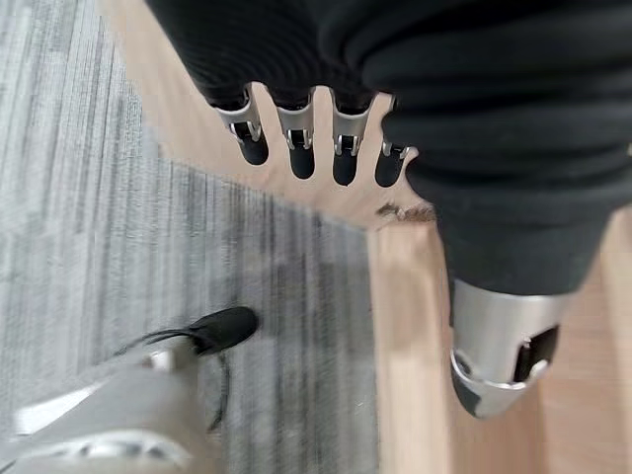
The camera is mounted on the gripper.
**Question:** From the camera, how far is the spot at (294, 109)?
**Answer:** approximately 0.130 m

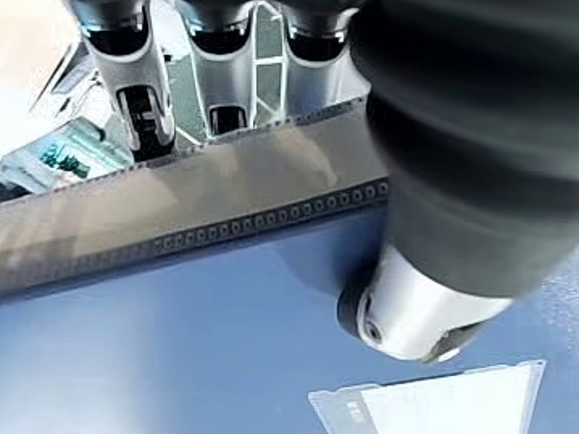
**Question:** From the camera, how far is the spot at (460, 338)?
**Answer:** approximately 0.087 m

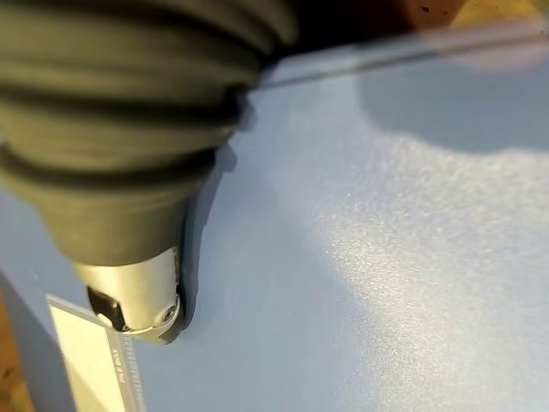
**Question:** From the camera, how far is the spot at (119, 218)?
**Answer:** approximately 0.067 m

